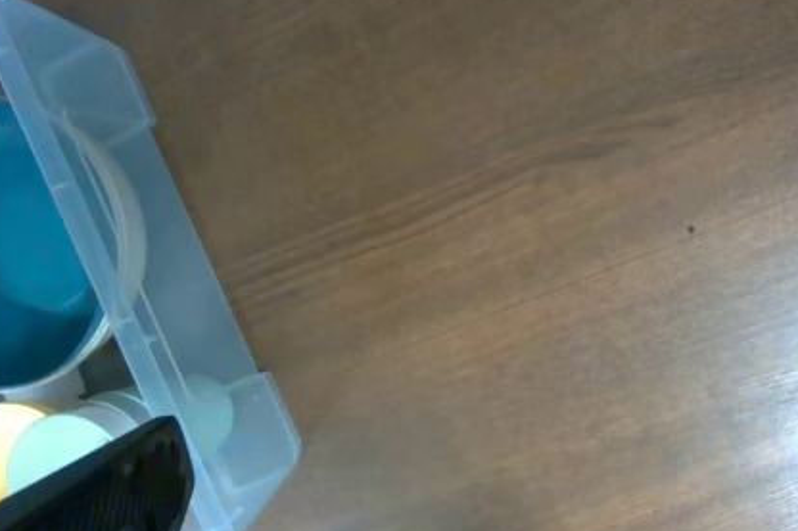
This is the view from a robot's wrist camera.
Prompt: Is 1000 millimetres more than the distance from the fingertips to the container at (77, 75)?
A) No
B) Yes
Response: B

